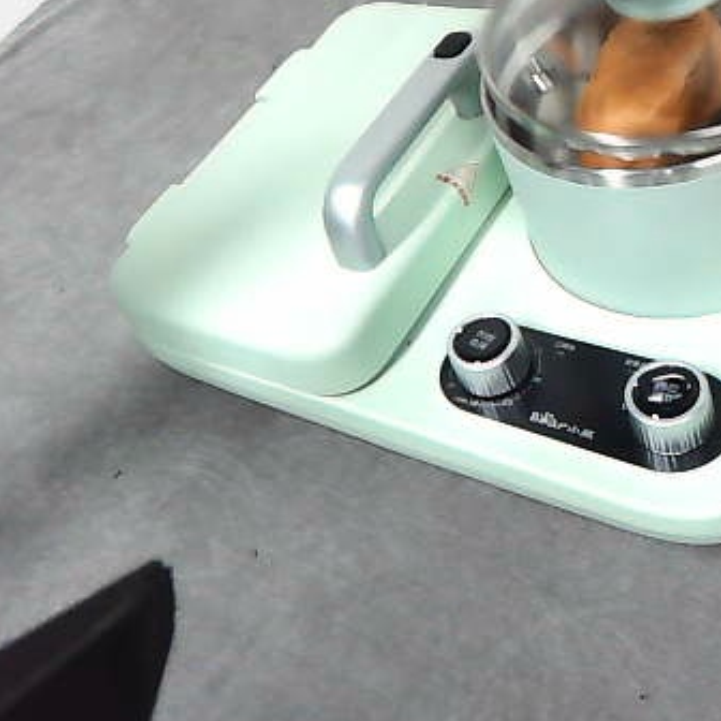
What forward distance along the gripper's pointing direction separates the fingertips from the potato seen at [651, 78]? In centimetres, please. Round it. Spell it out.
thirty-one centimetres
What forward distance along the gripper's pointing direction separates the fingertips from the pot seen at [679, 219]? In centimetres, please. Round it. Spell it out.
twenty-seven centimetres
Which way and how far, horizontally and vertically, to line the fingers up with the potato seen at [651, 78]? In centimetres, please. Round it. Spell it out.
seven centimetres right, three centimetres up
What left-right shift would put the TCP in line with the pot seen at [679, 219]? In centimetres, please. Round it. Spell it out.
eight centimetres right
